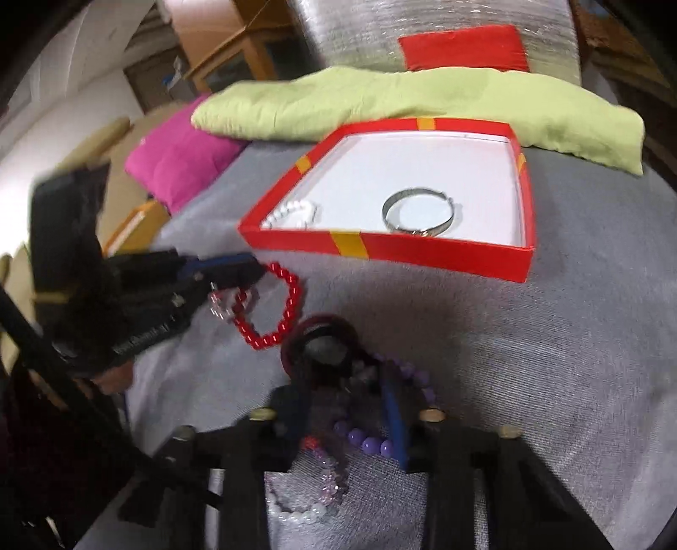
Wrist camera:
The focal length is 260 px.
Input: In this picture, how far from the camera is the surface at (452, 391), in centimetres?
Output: 12.0
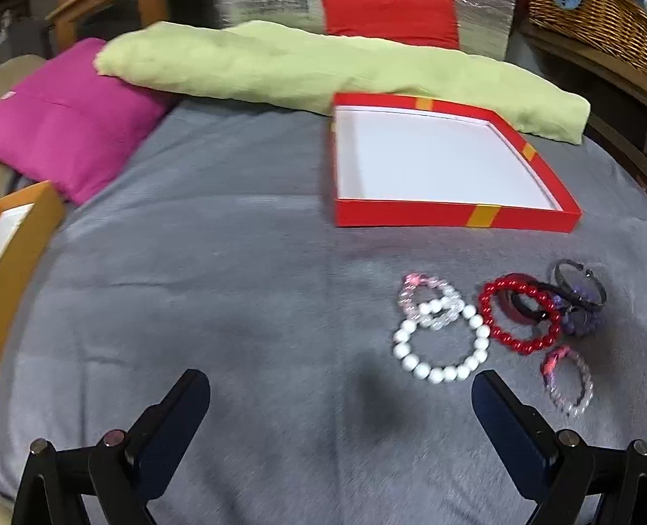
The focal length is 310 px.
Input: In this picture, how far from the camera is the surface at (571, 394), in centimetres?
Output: 16.6
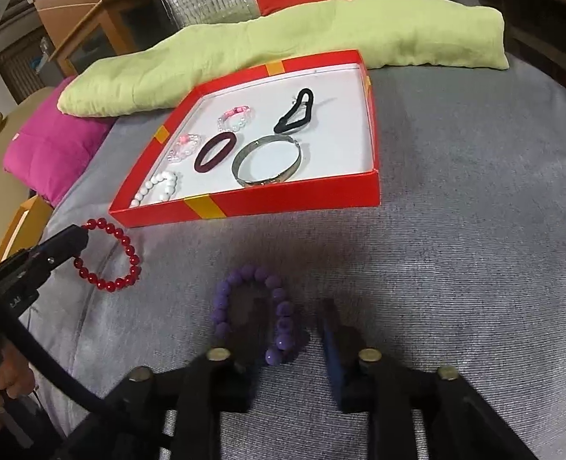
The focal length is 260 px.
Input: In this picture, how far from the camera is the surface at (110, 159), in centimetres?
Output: 40.1
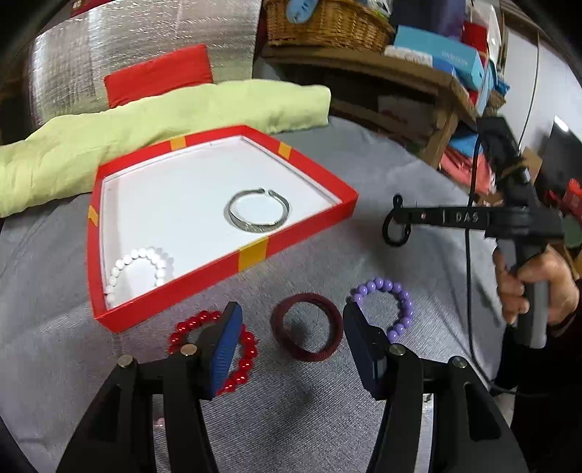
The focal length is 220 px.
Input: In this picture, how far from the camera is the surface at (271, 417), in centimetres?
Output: 10.8
